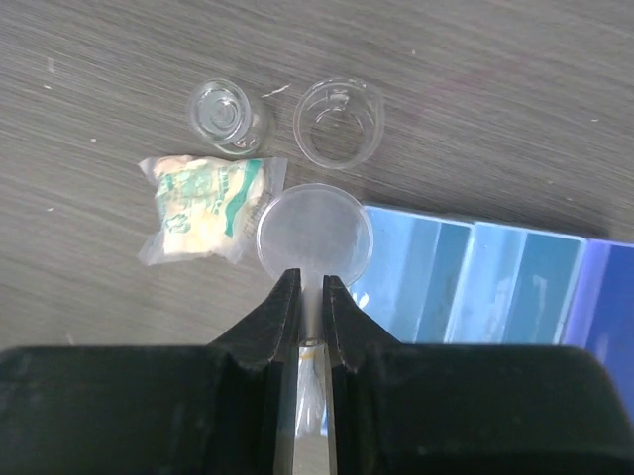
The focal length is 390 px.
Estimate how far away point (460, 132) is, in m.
0.311
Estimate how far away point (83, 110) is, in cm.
31.9
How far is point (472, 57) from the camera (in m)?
0.302
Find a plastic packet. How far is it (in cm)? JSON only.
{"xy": [212, 200], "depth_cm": 30.3}
